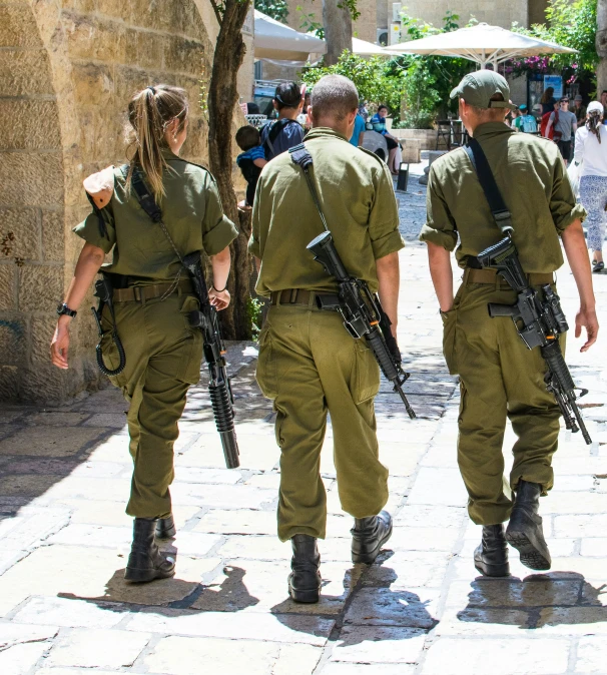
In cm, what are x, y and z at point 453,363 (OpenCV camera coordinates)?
(55, 9, 402)

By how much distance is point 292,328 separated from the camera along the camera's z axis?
3758mm

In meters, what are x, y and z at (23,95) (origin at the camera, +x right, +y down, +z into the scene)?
(-1.63, -1.41, 6.32)

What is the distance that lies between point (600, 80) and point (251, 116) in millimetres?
11223

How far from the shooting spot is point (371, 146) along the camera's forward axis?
1627cm

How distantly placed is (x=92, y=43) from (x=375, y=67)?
54.5 ft

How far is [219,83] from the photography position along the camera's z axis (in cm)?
753

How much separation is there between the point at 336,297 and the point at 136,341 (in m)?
0.79

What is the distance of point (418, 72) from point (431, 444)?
2087 cm

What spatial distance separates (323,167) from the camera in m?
3.72

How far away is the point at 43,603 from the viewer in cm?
383

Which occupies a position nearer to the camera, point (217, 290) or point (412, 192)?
point (217, 290)

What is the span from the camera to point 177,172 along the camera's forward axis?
3971 mm

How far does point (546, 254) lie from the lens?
12.6ft

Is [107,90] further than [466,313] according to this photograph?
Yes

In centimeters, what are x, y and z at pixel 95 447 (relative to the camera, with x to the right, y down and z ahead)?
(-110, 58, 574)

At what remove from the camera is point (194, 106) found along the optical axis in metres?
8.42

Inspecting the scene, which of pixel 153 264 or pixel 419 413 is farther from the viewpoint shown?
pixel 419 413

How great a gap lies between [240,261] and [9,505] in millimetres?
3568

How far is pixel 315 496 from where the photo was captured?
380 cm

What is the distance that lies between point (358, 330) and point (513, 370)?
608 mm

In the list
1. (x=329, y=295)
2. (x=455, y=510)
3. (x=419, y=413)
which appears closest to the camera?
(x=329, y=295)

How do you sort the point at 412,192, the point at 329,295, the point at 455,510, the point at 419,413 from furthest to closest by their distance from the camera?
the point at 412,192
the point at 419,413
the point at 455,510
the point at 329,295
